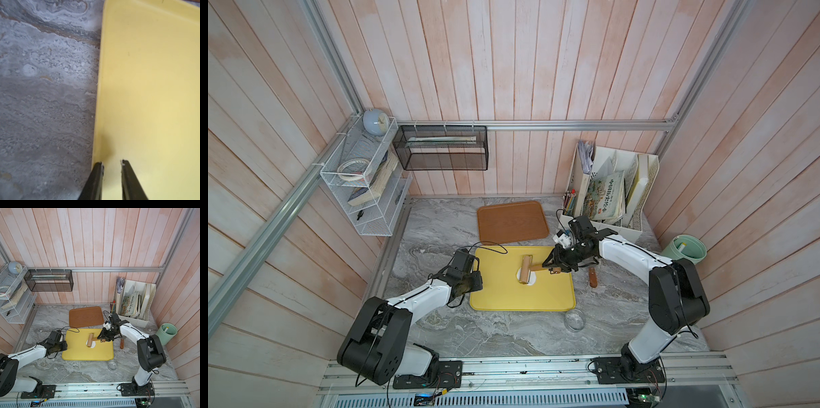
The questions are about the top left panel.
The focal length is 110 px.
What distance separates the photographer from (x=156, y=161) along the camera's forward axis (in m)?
0.113

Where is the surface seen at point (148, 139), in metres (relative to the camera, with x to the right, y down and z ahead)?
(0.051, 0.039, 0.113)

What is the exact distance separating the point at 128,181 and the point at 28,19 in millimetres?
145

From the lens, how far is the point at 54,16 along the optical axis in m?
0.110

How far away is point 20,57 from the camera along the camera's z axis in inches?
4.16

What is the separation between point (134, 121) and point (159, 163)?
2.08 inches

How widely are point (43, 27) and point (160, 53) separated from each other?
0.120 metres

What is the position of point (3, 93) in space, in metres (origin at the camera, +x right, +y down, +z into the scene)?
(-0.079, -0.005, 0.102)

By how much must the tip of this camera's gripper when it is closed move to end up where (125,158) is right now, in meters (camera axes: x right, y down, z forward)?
(0.015, 0.003, 0.015)

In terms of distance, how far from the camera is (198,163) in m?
0.120

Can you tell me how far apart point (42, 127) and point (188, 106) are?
0.511 feet

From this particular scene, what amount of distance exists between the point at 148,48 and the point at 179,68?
44mm

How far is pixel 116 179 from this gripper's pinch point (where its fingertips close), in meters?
0.025

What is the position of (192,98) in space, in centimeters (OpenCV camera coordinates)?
(11.1, -0.2, 12.3)

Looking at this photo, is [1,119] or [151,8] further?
[151,8]

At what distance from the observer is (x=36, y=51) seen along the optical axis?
0.108 meters

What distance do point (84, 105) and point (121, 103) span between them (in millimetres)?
36

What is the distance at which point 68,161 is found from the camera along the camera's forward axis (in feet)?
0.344

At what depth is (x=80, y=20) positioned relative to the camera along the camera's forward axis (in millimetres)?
113

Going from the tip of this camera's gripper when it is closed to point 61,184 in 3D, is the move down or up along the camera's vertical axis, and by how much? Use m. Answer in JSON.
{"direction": "down", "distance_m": 0.019}

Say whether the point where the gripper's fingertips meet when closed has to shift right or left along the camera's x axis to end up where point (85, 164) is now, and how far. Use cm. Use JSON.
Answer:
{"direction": "left", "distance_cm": 2.4}

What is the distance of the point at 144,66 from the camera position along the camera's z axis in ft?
0.383

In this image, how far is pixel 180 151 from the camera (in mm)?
117
